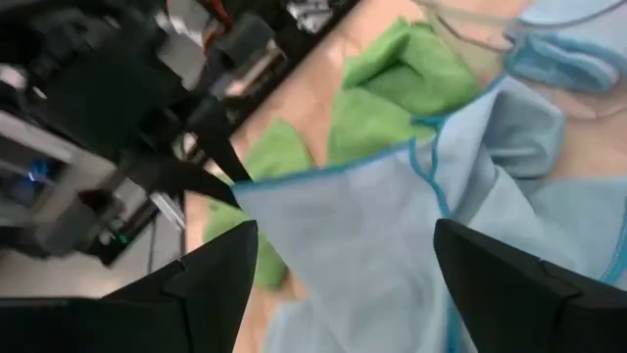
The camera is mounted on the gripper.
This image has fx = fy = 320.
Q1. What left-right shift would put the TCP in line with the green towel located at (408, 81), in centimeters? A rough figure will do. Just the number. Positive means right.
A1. 8

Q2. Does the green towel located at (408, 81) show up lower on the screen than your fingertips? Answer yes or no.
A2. No

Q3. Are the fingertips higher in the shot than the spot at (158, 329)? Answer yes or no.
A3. Yes

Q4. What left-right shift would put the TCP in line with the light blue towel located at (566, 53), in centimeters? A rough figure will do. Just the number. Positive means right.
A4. 18

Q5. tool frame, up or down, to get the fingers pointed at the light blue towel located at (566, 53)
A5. up

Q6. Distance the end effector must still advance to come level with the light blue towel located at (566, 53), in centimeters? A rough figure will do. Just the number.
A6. 17

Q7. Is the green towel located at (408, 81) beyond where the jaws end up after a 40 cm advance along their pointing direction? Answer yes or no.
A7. No

